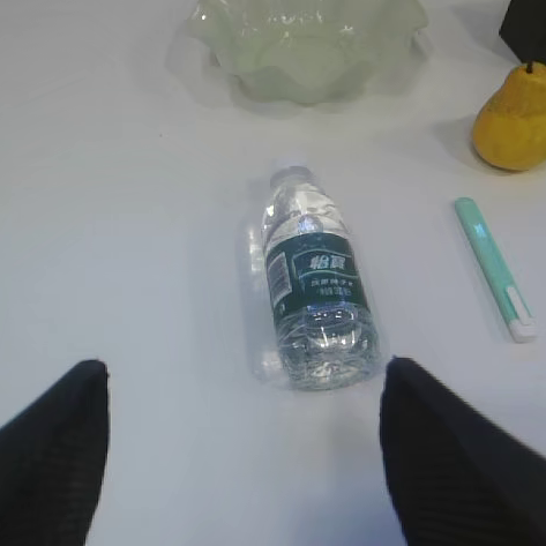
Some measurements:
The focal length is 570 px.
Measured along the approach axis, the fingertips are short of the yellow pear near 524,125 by 33.6 cm.
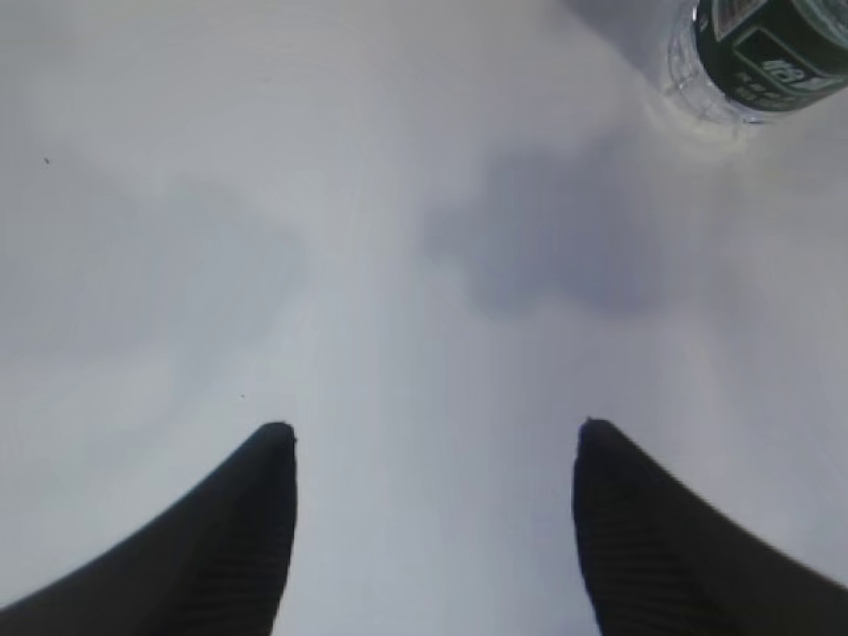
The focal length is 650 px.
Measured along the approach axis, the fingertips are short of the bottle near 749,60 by 12.6 cm.
